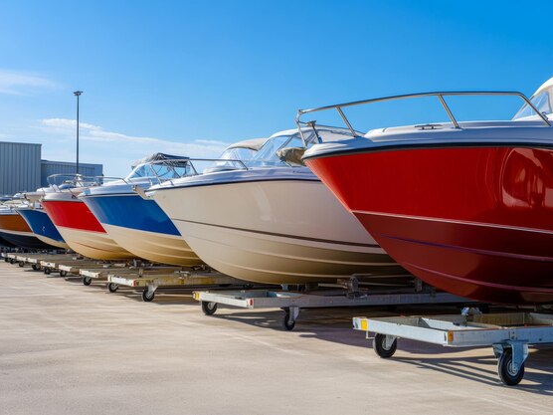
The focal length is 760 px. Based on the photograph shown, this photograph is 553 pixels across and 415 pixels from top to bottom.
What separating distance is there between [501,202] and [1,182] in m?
32.8

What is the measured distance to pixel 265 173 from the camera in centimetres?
817

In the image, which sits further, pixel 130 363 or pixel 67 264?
pixel 67 264

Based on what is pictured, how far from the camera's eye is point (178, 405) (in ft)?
14.8

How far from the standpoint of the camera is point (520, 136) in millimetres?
5566

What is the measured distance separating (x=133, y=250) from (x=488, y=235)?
7.68 m

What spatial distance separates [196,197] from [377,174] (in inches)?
133

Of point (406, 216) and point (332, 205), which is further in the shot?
point (332, 205)

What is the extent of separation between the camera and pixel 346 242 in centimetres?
841

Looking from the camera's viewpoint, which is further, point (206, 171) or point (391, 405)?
point (206, 171)

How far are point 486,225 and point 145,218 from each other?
702 cm

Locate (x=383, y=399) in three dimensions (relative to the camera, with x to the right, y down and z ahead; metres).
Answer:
(0.67, 1.19, 4.71)

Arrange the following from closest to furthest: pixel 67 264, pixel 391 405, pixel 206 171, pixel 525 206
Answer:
pixel 391 405 < pixel 525 206 < pixel 206 171 < pixel 67 264

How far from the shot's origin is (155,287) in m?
11.0

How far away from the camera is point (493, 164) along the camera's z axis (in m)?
5.62

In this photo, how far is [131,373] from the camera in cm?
548

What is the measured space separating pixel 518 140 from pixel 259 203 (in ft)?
11.0

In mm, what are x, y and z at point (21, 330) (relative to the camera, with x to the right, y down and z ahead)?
(-2596, 1255, 7706)

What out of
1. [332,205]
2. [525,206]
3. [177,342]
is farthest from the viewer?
[332,205]

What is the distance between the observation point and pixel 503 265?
600 cm

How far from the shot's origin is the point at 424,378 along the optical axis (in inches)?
212

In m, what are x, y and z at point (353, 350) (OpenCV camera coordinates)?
(0.67, 1.25, 6.59)

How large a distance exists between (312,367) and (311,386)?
0.69 m
